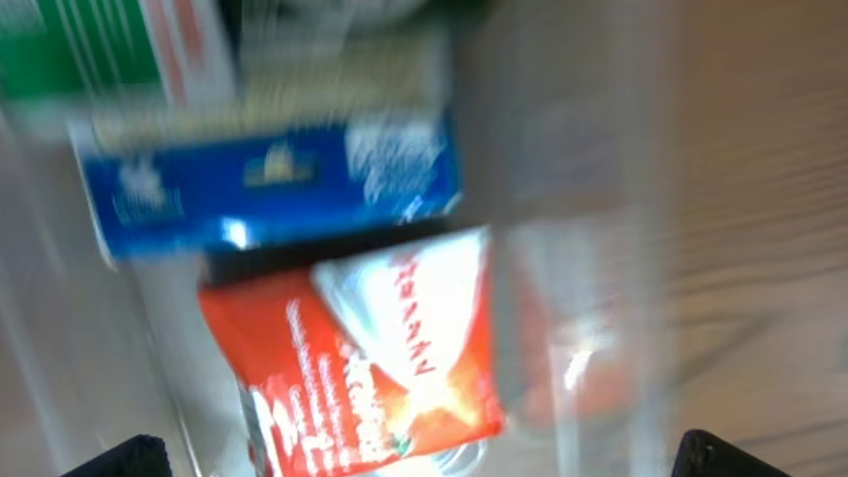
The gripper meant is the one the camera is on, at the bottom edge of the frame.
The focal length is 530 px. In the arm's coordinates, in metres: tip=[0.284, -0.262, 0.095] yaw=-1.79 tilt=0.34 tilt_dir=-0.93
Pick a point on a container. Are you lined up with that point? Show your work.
Container: at (51, 356)
Where the gripper would land: (355, 344)
Gap right in the image ≈ -0.098 m
Gap up in the image ≈ -0.012 m
Image right, in the arm's axes = (cos(yaw), sin(yaw)) = (cos(-1.79), sin(-1.79)) = (-0.217, -0.976)
Image up, in the arm's axes = (-sin(yaw), cos(yaw)) = (0.976, -0.217)
Move = gap right × image right + gap up × image up = -0.098 × (-0.217, -0.976) + (-0.012) × (0.976, -0.217) = (0.010, 0.098) m
Goal = tip + move = (0.284, -0.262) + (0.010, 0.098) = (0.294, -0.164) m
Length of the move = √(0.010² + 0.098²) = 0.099 m
Lined up (within 0.02 m)? 0.099 ≥ 0.02, so no
